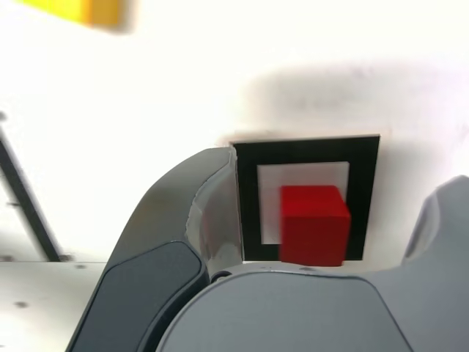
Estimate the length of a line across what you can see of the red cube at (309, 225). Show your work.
True span: about 4.2 cm
Edge pixels: (280, 225), (349, 225)
Span in the image = 349 - 280 = 69 px
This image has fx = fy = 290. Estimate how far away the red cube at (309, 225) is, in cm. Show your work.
Distance = focal length * true span / span in the image = 290 * 4.2 / 69 = 17.7 cm
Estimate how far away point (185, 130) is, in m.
0.196
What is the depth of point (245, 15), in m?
0.161
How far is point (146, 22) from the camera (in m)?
0.168
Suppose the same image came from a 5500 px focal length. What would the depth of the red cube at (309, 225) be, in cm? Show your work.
Distance = focal length * true span / span in the image = 5500 * 4.2 / 69 = 334.8 cm
